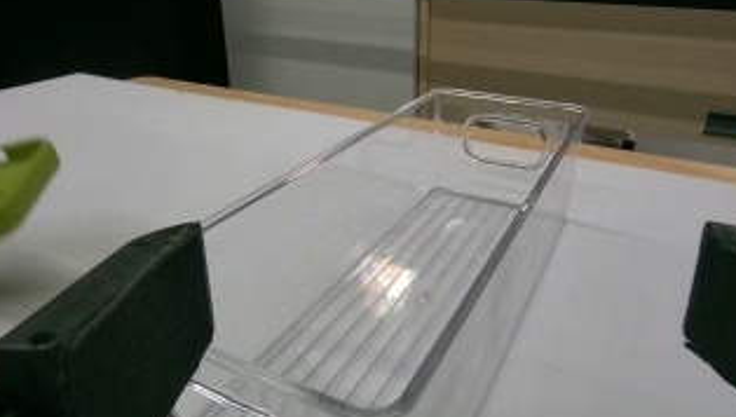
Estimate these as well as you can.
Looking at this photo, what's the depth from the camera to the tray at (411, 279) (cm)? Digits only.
26.7
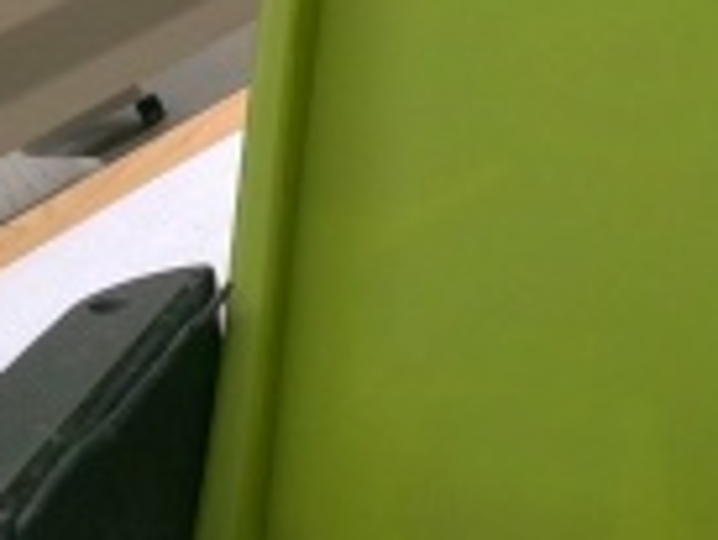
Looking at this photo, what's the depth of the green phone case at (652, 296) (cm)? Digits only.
9.2
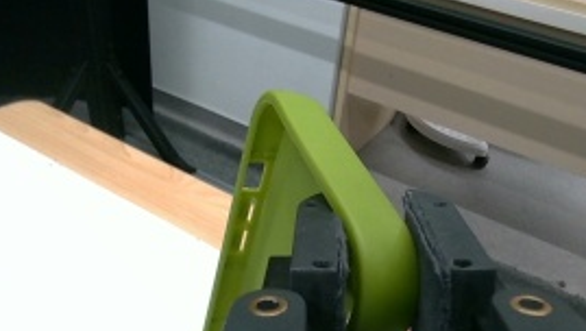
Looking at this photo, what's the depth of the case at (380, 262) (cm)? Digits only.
8.5
